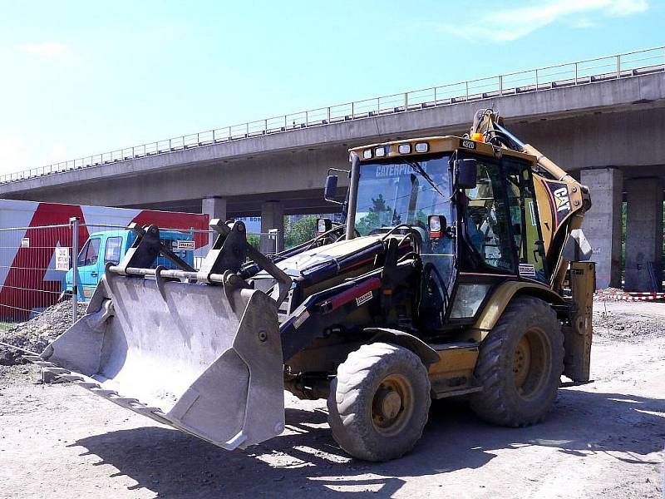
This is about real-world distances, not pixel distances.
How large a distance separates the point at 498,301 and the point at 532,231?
55.7 inches

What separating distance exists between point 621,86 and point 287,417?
1866cm

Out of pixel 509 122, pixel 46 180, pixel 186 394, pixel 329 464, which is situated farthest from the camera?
pixel 46 180

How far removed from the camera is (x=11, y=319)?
1332 centimetres

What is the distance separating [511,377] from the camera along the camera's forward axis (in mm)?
6996

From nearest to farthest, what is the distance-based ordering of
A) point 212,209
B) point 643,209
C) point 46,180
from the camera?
point 643,209, point 212,209, point 46,180

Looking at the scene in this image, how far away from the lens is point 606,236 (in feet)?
81.8

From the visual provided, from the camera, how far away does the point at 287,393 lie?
8695 mm

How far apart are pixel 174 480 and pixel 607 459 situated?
3742 millimetres

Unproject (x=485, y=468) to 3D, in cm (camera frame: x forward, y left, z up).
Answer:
(571, -129, -184)

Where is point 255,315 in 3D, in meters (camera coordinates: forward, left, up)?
(5.17, 0.59, -0.50)

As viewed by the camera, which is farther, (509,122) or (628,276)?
(628,276)

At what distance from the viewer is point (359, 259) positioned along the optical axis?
6.51m

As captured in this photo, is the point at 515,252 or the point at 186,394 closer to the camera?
the point at 186,394

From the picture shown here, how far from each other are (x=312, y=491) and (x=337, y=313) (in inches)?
62.5

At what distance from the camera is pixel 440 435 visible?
680cm

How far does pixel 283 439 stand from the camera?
660cm

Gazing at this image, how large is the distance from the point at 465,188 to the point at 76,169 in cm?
4484

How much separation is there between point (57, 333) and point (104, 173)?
3430cm

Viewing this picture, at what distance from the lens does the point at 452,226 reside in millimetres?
6883

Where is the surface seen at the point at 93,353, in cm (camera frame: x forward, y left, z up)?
(669, 235, -103)

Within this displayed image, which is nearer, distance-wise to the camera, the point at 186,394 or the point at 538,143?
the point at 186,394

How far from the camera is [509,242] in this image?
761cm
